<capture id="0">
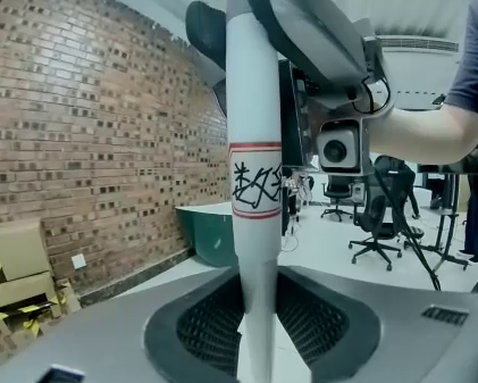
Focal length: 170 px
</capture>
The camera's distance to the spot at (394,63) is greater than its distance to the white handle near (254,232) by 5.1 feet.
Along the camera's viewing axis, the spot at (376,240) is 5.3 feet out.
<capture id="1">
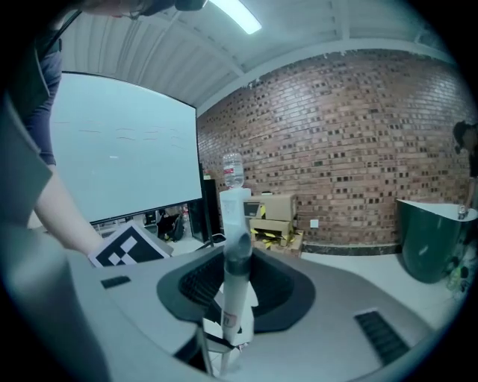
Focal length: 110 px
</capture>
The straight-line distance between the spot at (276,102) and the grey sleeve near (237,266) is 5.5 feet.
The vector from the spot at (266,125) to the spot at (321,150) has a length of 2.4 feet.
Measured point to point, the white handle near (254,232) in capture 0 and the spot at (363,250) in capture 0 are 7.0 feet apart.
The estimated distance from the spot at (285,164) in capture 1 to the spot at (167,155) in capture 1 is 3.9 feet.
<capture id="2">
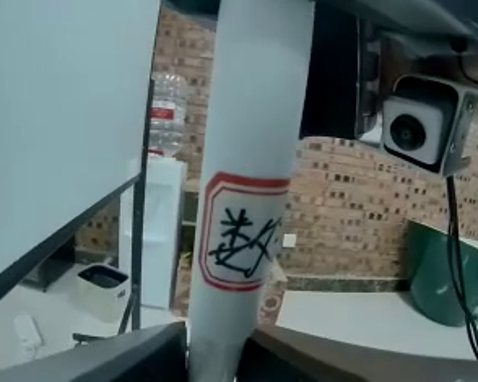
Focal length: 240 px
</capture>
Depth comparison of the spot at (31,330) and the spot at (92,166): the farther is the spot at (31,330).
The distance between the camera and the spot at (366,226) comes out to 5.8 feet.
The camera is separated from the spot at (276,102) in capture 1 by 3.8 feet.
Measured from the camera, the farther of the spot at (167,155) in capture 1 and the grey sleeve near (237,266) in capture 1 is the spot at (167,155) in capture 1.
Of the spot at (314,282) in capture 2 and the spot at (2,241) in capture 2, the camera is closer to the spot at (2,241) in capture 2.
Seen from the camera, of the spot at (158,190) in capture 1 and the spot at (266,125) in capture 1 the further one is the spot at (266,125) in capture 1.
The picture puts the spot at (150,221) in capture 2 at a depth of 3.9 feet.
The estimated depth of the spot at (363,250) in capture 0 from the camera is 5.2 feet.
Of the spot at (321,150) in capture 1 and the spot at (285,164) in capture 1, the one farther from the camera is the spot at (285,164) in capture 1.
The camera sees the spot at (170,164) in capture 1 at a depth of 2.4 feet.
